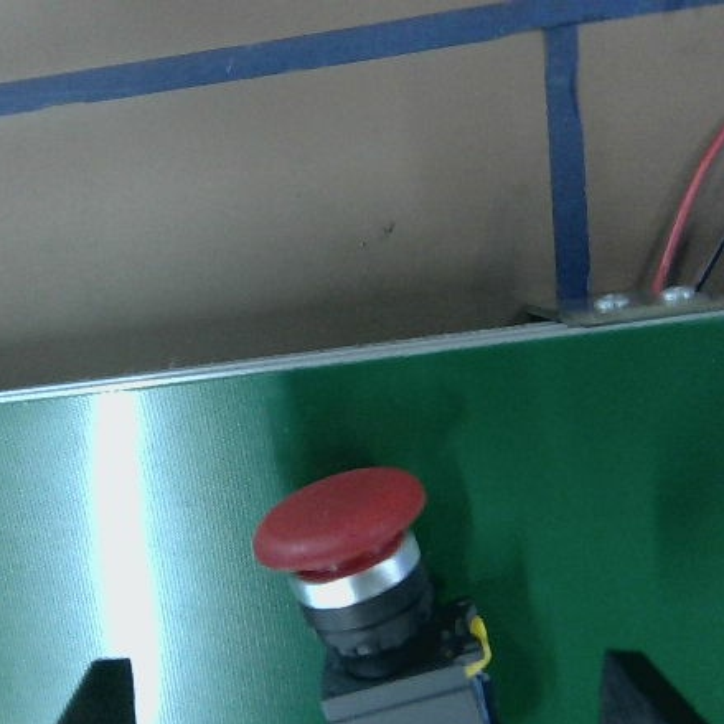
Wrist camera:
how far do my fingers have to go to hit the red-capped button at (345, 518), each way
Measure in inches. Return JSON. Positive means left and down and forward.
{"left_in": 0.1, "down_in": -1.2, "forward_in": 0.2}
